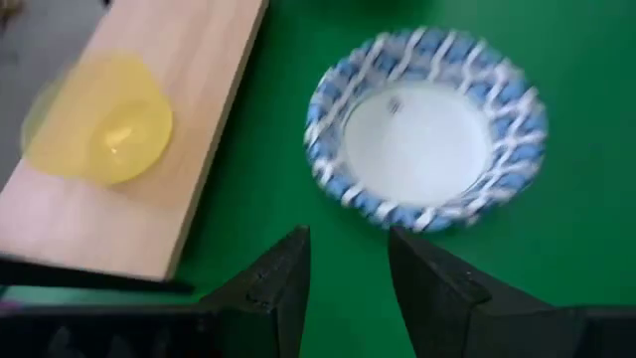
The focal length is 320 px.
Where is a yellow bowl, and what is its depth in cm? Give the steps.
Pixel: (97, 122)
Edges: (41, 170), (156, 82)
Apparent span = sqrt((156 - 41)**2 + (170 - 82)**2) = 145 px
Physical span ~ 13.0 cm
Distance = focal length * physical span / apparent span = 320 * 13.0 / 145 = 28.7 cm
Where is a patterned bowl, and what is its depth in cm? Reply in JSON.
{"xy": [427, 130], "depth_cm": 30.2}
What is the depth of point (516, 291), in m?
0.063
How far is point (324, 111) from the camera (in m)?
0.277
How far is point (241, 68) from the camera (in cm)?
32.6
